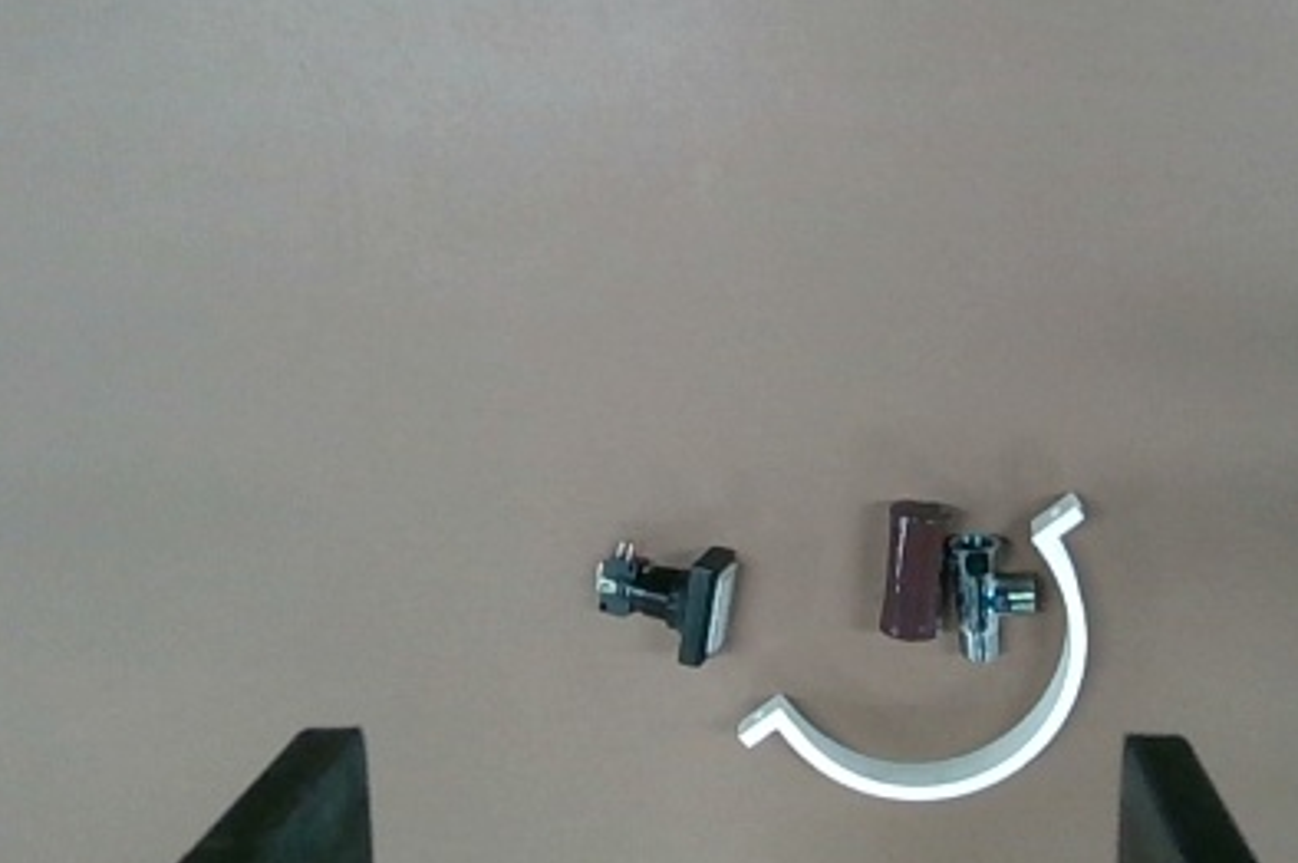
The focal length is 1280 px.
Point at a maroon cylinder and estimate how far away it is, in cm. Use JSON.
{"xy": [920, 525], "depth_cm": 59.3}
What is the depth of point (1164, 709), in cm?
62.1
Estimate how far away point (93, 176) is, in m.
0.617
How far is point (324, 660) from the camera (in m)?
0.646
